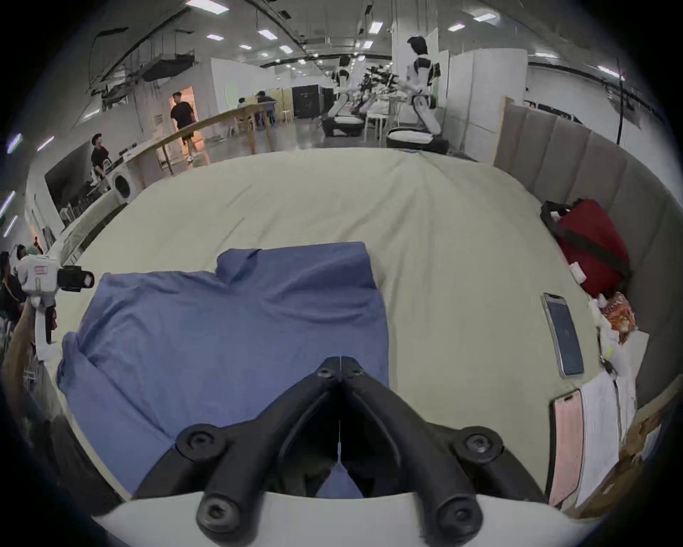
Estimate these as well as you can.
> Which has the larger depth value, the point at (401, 134) or the point at (486, 377)?
point at (401, 134)
> How far are the point at (269, 288) and the shirt seen at (221, 333) from each other in cm? Digits only.
7.7
> quick q: the point at (477, 291) farther from cam than the shirt seen at (221, 333)?
Yep
> Depth difference? the point at (182, 177) vs. the point at (269, 288). (in cm) Digits only.
53.5
